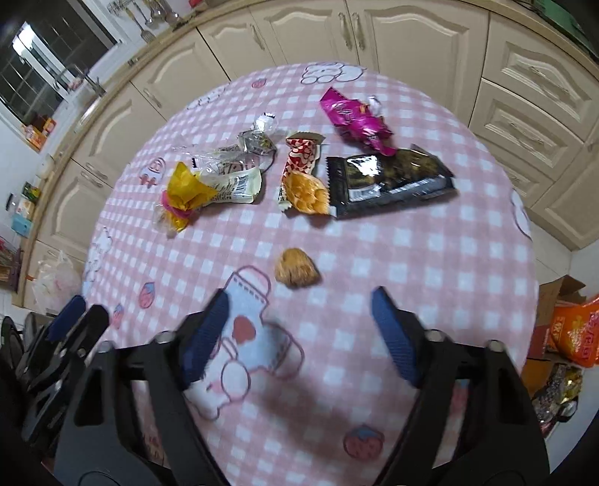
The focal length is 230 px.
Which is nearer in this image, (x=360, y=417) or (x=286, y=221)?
(x=360, y=417)

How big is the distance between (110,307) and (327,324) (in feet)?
0.878

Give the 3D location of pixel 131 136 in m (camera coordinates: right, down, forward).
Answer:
(-0.789, -0.437, 0.794)

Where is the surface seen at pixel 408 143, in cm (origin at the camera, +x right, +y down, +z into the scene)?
(8.9, -7.2, 16.8)

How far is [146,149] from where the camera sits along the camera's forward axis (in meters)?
0.313

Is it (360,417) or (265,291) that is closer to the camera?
(360,417)

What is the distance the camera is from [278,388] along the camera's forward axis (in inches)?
5.05

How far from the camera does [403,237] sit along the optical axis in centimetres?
14.3

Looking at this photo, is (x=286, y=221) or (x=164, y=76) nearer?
(x=286, y=221)

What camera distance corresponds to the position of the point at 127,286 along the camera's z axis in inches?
8.12

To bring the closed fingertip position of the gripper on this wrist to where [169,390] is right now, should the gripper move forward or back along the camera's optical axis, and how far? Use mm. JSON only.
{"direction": "back", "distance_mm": 81}

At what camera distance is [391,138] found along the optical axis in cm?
17.5

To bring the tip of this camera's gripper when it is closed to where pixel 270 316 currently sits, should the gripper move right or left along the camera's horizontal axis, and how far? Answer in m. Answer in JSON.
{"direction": "left", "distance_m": 0.022}

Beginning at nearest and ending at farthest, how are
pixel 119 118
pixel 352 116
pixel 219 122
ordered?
pixel 352 116
pixel 219 122
pixel 119 118

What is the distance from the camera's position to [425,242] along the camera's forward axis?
5.39 inches

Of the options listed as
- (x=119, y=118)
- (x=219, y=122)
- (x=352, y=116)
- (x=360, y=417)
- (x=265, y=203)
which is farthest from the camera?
(x=119, y=118)

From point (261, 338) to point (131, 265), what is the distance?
188mm

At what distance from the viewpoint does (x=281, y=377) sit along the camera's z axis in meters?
0.131

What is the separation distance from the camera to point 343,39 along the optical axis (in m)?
0.552

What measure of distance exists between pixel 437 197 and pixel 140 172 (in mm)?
377

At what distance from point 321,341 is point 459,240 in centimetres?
11.4

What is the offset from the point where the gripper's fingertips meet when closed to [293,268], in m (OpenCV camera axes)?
(-0.006, -0.013, 0.013)

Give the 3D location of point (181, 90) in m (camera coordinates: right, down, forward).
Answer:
(-0.598, -0.698, 0.888)

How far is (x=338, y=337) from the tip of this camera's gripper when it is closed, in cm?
3.8

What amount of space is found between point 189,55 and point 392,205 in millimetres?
1244

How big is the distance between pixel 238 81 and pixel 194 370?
0.369 meters

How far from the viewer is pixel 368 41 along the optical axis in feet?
1.688
